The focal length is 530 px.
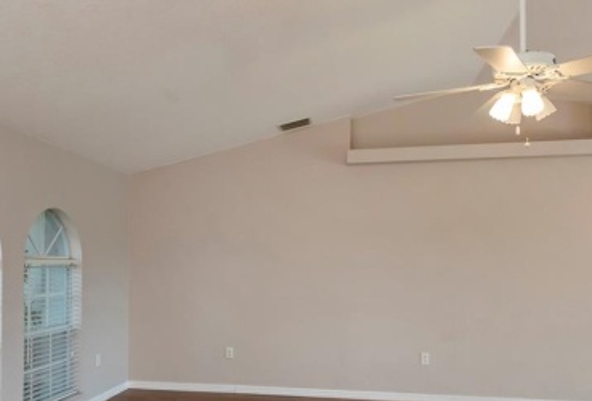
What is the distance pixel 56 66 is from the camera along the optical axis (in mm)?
3143

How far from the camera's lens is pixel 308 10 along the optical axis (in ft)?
10.5

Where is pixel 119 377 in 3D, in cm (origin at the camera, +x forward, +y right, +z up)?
(559, -199, -199)

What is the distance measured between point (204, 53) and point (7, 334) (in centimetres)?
250

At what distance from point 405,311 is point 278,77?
111 inches

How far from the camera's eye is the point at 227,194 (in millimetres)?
5916

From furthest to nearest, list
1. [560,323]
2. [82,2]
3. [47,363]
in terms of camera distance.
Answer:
[560,323], [47,363], [82,2]

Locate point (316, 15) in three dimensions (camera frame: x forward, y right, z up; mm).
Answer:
(3307, 92, 1063)

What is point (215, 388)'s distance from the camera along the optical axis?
5.69 m

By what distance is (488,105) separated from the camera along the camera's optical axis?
3.04 meters

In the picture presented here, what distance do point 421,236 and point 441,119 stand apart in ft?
4.00

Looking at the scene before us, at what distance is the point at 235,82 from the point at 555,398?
429 cm

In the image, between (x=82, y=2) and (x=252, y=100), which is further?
(x=252, y=100)

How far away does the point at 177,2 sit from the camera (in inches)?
109

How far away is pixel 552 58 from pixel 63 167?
3.77 m

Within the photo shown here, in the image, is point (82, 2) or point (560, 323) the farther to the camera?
point (560, 323)

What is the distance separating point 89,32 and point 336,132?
3392 mm

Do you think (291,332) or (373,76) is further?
(291,332)

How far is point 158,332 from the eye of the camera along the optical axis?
583 cm

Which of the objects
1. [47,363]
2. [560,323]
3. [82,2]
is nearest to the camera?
[82,2]

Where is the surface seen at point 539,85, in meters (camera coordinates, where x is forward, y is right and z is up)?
(2.85, 1.16, 0.54)

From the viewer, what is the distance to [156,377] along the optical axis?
19.0ft

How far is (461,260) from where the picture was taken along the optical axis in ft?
18.4
